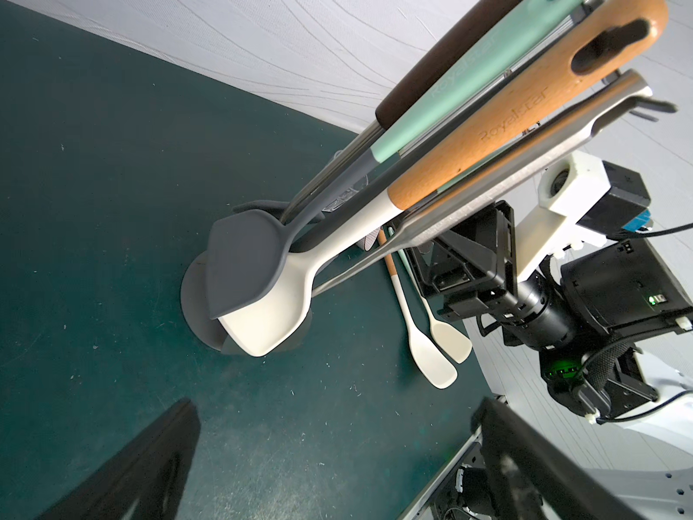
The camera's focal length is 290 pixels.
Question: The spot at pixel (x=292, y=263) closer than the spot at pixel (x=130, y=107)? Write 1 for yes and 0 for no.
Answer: 1

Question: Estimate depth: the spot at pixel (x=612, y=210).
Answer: 17.7 cm or so.

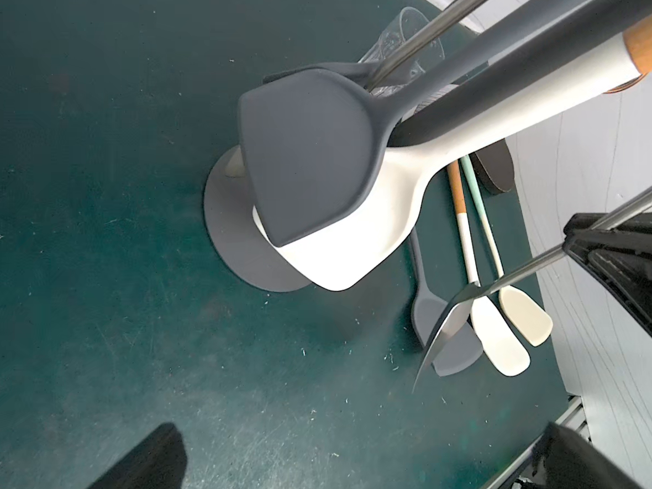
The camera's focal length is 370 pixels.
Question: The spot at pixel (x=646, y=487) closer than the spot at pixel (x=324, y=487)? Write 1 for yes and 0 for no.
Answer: 0

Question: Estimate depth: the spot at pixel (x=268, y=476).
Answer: 30.7 cm or so.

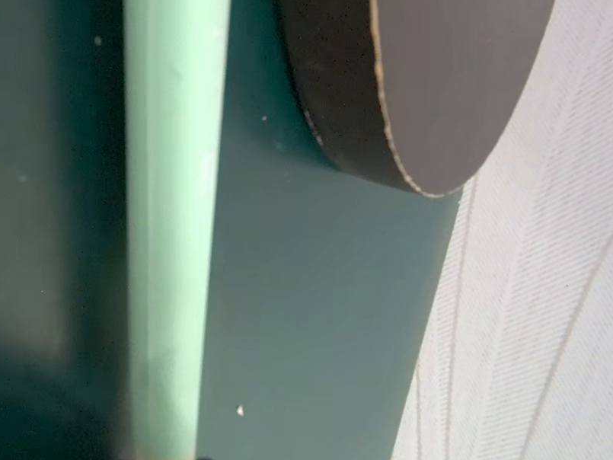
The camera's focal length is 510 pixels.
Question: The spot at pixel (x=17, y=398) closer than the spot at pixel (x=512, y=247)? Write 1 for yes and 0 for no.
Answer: 1

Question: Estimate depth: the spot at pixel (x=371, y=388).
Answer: 19.8 cm or so.

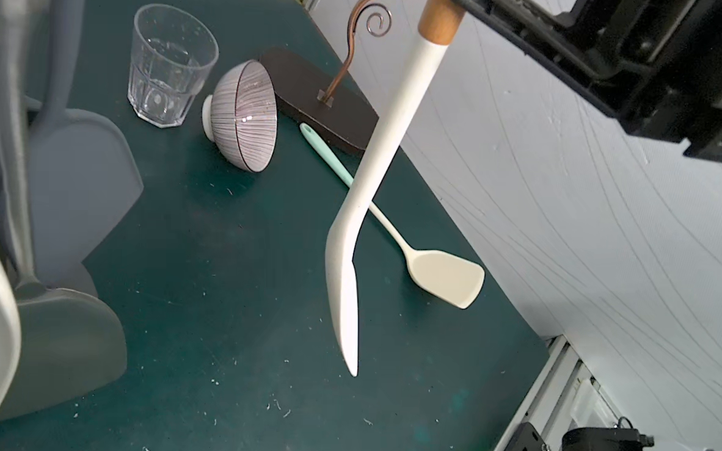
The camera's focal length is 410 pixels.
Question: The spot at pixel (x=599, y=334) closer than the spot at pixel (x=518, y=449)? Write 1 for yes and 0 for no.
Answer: 0

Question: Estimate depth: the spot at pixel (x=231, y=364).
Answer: 34.5 cm or so.

